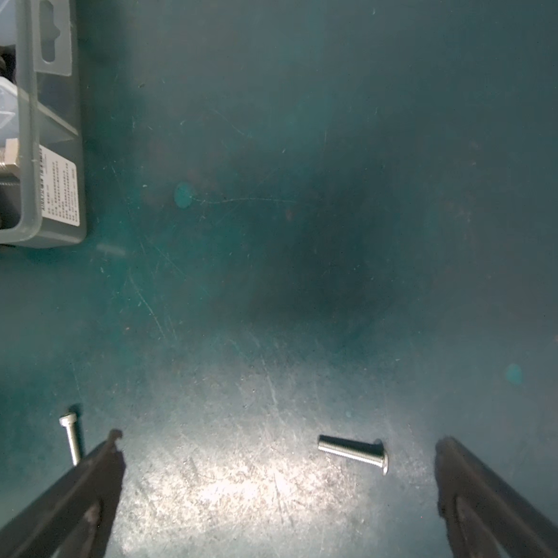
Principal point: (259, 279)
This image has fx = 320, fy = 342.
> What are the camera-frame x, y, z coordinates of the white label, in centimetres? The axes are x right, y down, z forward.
[-12.0, -5.4, 17.6]
